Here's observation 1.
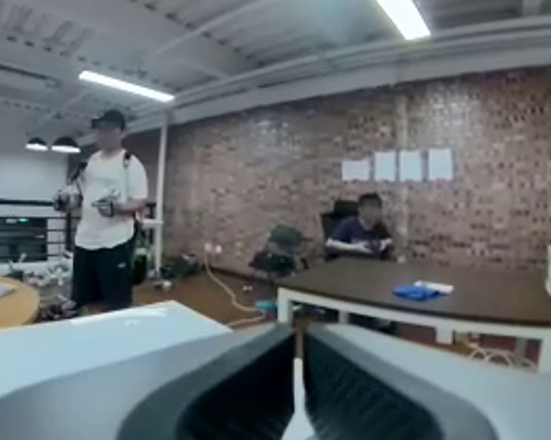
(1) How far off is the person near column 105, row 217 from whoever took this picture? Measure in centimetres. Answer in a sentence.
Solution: It's roughly 175 centimeters from the lens.
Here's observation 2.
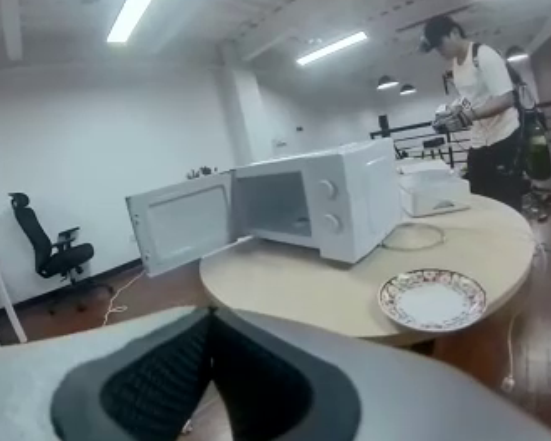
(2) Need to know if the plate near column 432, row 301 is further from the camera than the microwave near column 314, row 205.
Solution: no
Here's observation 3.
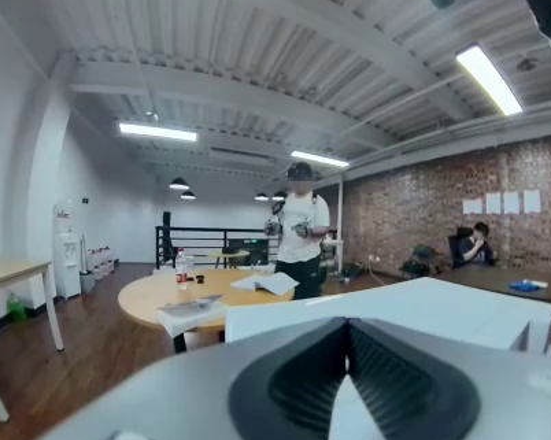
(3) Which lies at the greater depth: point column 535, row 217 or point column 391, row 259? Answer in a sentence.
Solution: Point column 391, row 259 is more distant.
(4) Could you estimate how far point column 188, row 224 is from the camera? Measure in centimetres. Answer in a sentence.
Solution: Its depth is about 526 centimeters.
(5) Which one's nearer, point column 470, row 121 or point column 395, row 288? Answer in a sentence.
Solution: Point column 395, row 288 is closer.
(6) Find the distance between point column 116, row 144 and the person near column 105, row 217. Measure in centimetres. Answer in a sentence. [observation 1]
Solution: My estimate is 46 centimeters.
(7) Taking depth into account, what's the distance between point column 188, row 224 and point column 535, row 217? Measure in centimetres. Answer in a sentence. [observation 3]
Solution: My estimate is 656 centimeters.
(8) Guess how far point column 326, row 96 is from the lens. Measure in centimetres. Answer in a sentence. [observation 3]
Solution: Its depth is about 257 centimeters.
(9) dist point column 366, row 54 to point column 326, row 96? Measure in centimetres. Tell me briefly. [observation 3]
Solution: 123 centimeters or so.
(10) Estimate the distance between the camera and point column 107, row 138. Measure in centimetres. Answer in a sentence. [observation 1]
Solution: Its depth is about 177 centimeters.
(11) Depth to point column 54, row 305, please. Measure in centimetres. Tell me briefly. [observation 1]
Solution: Approximately 255 centimeters.
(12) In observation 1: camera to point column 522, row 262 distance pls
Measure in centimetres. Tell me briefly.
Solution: 230 centimeters.
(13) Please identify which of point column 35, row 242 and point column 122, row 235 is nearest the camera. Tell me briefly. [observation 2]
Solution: Going with point column 35, row 242.
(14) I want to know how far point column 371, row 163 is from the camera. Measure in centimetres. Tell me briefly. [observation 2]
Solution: Somewhere near 58 centimeters.
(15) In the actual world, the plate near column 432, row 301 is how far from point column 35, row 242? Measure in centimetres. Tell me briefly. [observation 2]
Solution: Straight line: 260 centimeters.
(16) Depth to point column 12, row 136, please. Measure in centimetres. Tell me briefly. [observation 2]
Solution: 160 centimeters.
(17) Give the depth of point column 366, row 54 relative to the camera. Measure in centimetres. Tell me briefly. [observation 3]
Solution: Approximately 137 centimeters.
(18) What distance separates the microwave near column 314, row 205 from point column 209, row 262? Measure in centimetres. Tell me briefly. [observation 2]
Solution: Approximately 35 centimeters.
